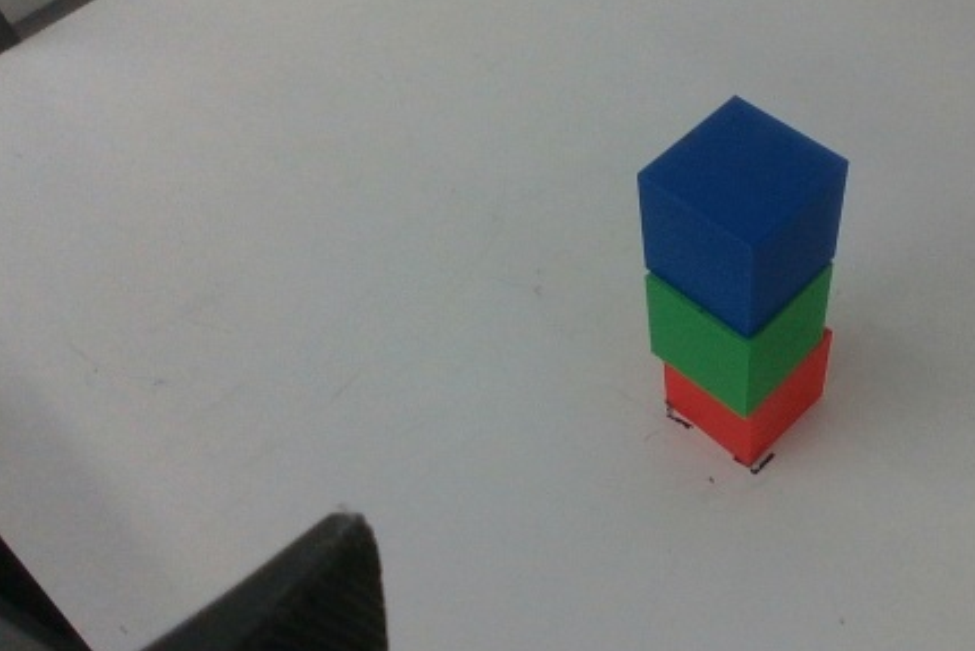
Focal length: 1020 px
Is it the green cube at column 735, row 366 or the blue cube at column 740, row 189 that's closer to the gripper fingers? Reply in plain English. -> My pick is the blue cube.
